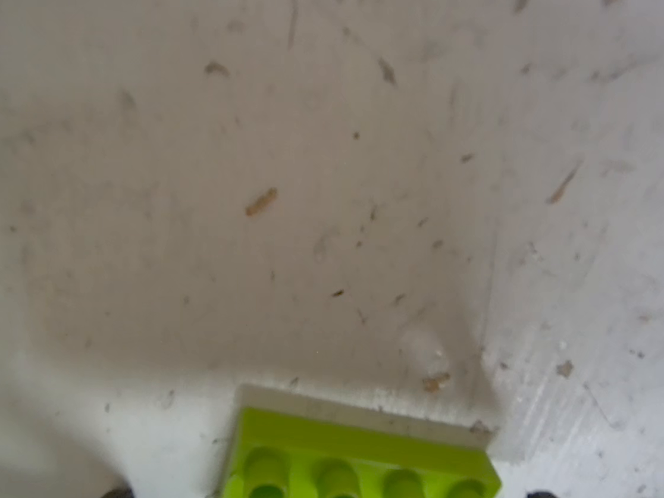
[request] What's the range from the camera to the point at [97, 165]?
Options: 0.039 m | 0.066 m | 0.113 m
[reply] 0.066 m
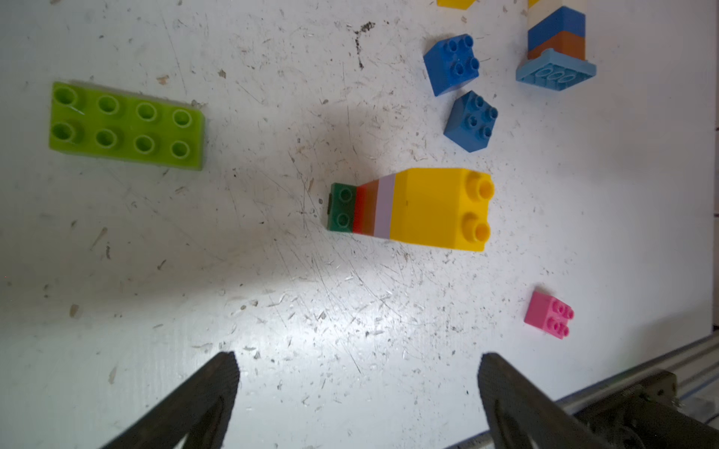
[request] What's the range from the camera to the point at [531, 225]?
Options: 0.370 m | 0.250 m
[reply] 0.250 m
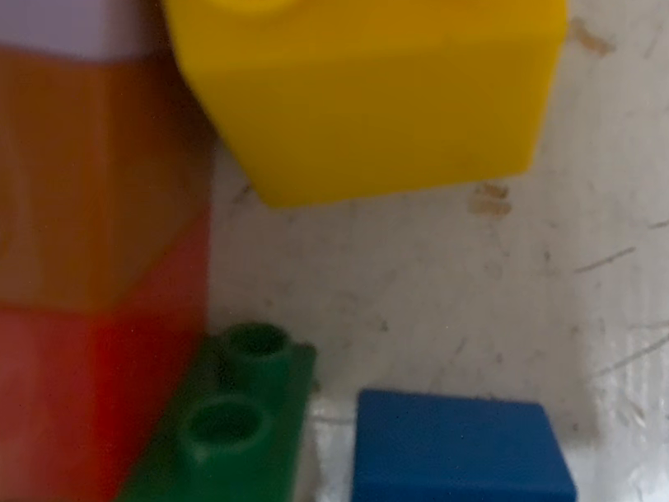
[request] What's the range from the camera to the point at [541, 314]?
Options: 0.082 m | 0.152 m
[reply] 0.082 m
